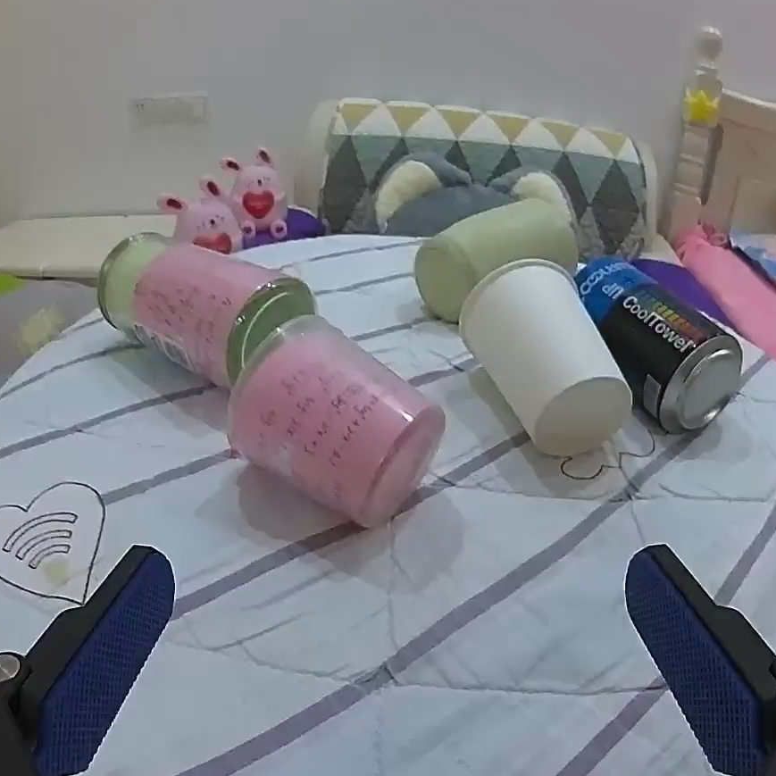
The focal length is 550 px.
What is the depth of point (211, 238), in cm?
69.9
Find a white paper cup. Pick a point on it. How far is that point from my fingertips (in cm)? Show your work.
Where the fingertips would meet: at (394, 534), depth ≈ 13.1 cm
White paper cup: at (524, 322), depth ≈ 26.1 cm
Ahead = object depth - fingertip depth = 26.1 - 13.1 = 13.0 cm
Right of the fingertips ≈ 6.3 cm
Down from the fingertips ≈ -6.8 cm
Total distance = √(ahead² + right² + down²) = √(13.0² + 6.3² + (-6.8)²) = 16.0 cm
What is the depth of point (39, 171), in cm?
134.3
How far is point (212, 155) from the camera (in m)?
1.270
